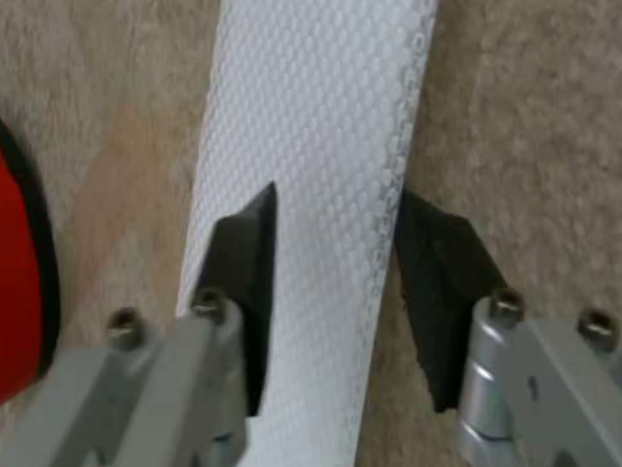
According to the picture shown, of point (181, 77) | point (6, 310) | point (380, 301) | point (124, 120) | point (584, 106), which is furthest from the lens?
point (6, 310)

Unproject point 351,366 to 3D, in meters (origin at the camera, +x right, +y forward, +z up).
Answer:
(0.014, 0.139, -0.033)

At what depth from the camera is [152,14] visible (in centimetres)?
19.3

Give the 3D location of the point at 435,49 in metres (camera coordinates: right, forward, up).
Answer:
(0.035, 0.116, 0.039)

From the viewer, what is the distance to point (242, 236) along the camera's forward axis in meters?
0.10

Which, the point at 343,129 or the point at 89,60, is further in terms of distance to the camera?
the point at 89,60

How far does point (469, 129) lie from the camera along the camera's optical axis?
0.11 metres

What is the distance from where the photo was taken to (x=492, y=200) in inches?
4.38

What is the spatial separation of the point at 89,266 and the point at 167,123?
0.11 m

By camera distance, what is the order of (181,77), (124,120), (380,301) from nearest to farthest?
(380,301)
(181,77)
(124,120)

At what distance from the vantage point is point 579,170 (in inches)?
3.88

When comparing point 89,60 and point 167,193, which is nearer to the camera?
point 167,193

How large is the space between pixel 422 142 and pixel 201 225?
0.09 m

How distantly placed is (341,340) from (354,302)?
0.01 m

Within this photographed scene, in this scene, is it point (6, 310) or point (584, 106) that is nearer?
point (584, 106)

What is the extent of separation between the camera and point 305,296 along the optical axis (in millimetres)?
145

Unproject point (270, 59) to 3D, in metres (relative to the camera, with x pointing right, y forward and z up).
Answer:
(-0.014, 0.144, 0.046)

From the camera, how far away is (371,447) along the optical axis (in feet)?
0.48

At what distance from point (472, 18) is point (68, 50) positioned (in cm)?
24.2

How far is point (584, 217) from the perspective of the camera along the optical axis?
9.9 cm

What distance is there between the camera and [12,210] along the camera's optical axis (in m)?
0.27

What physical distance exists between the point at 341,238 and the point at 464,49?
2.18 inches
